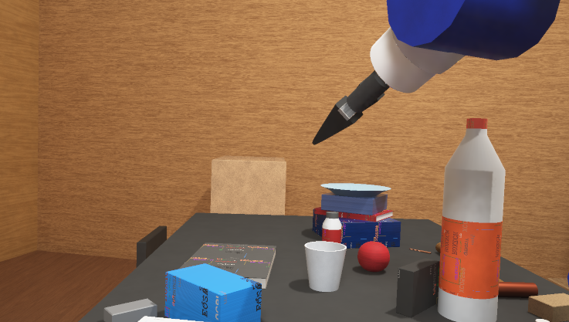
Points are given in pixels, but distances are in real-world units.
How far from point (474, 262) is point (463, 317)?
0.282 ft

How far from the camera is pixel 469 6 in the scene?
376 millimetres

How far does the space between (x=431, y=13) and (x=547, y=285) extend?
0.713m

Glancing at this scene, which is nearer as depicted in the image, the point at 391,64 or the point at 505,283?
the point at 391,64

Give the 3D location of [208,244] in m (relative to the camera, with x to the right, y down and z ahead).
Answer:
(-0.177, 0.193, 1.028)

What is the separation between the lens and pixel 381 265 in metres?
0.897

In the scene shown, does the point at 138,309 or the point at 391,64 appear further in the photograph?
the point at 138,309

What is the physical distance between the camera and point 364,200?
45.19 inches

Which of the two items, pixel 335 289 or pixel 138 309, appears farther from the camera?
pixel 335 289

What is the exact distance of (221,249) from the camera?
989mm

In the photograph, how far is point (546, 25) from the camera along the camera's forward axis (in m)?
0.421

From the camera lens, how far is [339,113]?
560mm

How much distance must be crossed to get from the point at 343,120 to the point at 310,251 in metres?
0.309

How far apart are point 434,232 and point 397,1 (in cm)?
104.8

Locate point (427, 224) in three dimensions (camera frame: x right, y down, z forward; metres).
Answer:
(0.485, 0.215, 1.500)

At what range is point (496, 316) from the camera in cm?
68.4

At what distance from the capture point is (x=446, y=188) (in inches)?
27.27
